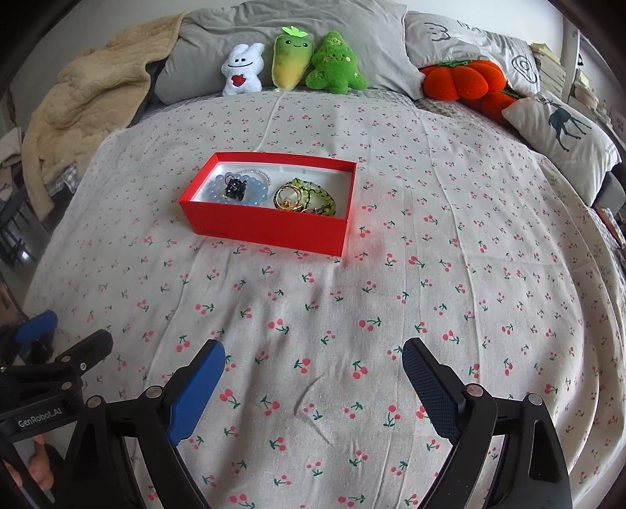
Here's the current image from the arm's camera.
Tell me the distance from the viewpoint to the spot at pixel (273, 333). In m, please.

about 0.199 m

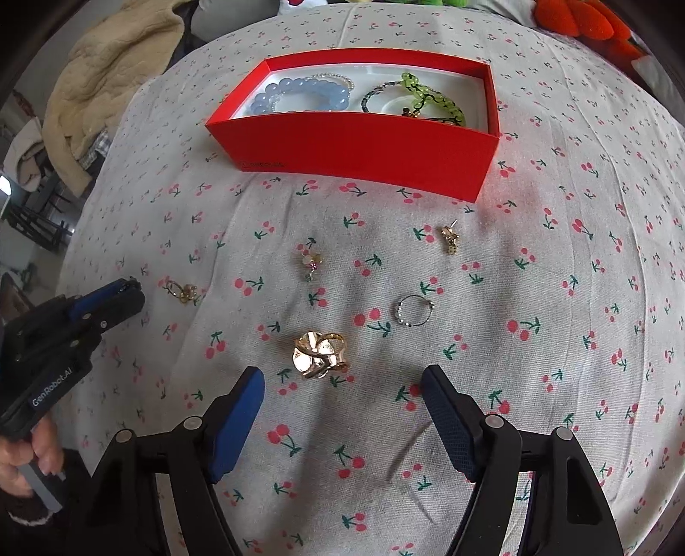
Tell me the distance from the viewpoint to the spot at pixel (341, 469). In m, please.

about 0.102 m

